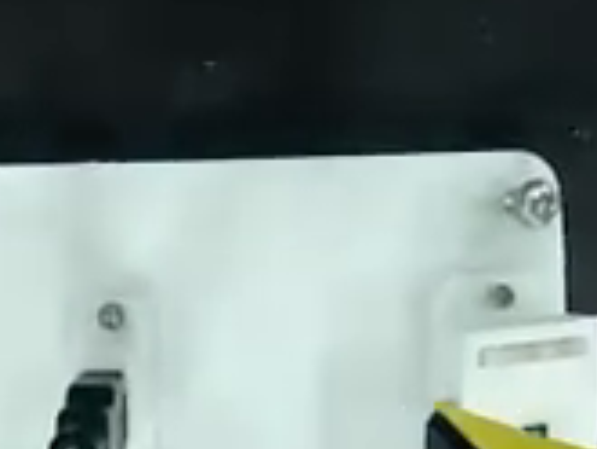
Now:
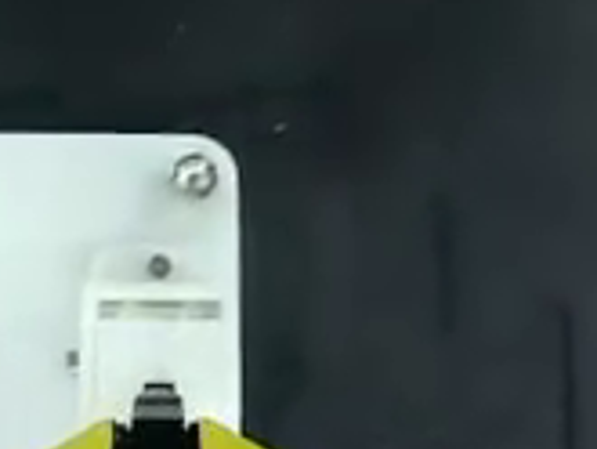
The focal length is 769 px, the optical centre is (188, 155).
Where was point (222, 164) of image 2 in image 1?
[552, 183]
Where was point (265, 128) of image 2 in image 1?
[568, 138]
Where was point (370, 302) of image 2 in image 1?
out of view
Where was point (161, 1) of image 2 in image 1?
[459, 3]
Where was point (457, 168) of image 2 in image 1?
out of view
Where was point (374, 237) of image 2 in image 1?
out of view
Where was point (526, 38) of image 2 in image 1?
out of view
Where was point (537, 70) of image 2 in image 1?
out of view
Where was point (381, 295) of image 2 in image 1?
out of view
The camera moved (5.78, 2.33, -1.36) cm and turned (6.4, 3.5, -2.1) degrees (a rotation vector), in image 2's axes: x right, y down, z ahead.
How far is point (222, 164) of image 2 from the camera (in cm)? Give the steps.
Same point in image 1: (552, 183)
Lens distortion: too large to triangulate
Estimated depth ≈ 16.4 cm
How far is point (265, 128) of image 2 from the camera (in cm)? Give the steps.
Same point in image 1: (568, 138)
Lens distortion: too large to triangulate
Estimated depth ≈ 17.4 cm
